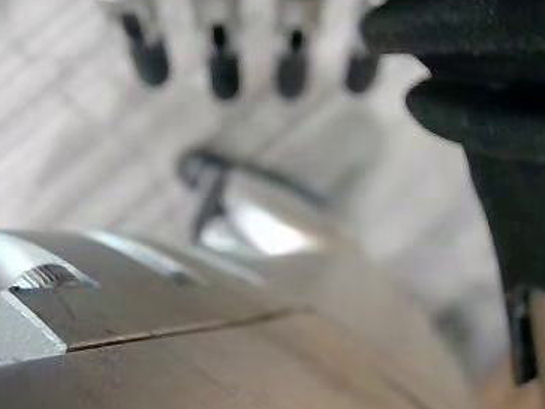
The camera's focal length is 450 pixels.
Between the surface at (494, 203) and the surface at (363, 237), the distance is 0.496 m.
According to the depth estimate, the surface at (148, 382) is 0.075 m from the camera.
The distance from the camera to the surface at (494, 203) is 0.077 m.
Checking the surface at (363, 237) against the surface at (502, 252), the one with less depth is the surface at (502, 252).
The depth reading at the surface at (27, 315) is 0.115 m.
